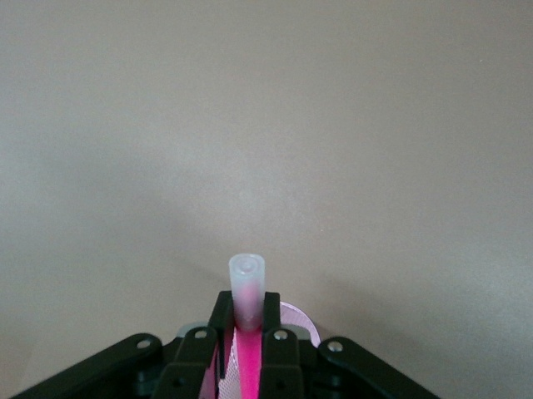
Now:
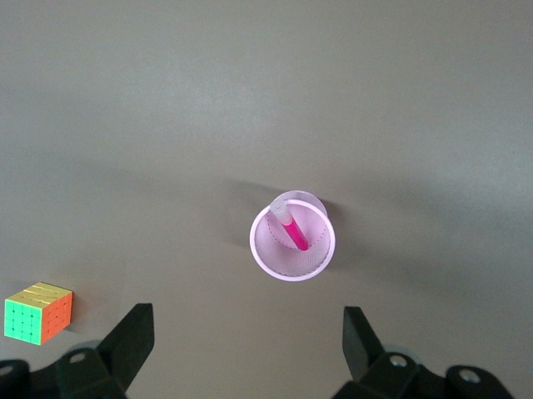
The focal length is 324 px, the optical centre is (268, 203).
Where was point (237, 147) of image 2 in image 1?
[213, 226]
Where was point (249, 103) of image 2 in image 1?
[240, 171]
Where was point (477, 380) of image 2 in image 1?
on the gripper
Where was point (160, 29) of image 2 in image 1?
[155, 70]
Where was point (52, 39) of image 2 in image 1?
[37, 65]
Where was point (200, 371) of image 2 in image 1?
out of view
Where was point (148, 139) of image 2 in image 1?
[106, 194]
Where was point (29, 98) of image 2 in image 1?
out of view
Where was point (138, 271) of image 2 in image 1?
[41, 372]
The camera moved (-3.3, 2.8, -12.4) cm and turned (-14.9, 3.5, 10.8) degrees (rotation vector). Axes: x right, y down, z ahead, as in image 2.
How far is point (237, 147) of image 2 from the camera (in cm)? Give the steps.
Match in image 1: (213, 226)
Lens distortion: small
With the camera's turn undone = (213, 226) rotated by (14.9, -3.5, -10.8) degrees = (189, 153)
Disparity in x = 189 - 237 = -48 px
Pixels from centre = 189 - 268 = -79 px
Depth = (focal length * move right - pixels from centre * move ahead) / disparity = (324 * (-3.3) - (-79) * (-12.4)) / (-48) = (-1069.2 - 979.6) / (-48) = -2048.8 / (-48) = 42.7 cm
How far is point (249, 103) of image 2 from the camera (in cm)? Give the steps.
Match in image 1: (240, 171)
Lens distortion: small
With the camera's turn undone = (240, 171) rotated by (14.9, -3.5, -10.8) degrees = (203, 90)
Disparity in x = 203 - 249 = -46 px
Pixels from centre = 203 - 268 = -65 px
Depth = (focal length * move right - pixels from centre * move ahead) / disparity = (324 * (-3.3) - (-65) * (-12.4)) / (-46) = (-1069.2 - 806) / (-46) = -1875.2 / (-46) = 40.8 cm
